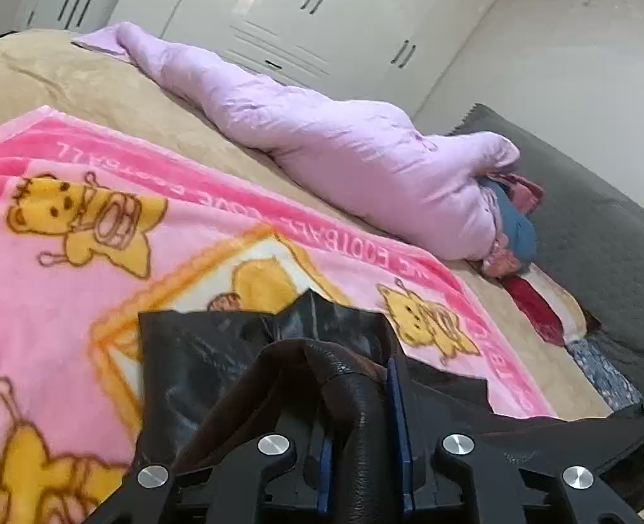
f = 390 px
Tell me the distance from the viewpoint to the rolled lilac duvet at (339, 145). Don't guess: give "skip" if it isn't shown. 92.5 cm.
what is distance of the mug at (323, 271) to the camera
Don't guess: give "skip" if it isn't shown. skip
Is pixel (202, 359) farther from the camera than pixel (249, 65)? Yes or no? No.
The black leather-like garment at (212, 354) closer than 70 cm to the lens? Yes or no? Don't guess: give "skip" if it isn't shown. Yes.
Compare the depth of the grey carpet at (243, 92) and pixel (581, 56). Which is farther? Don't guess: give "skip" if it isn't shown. skip
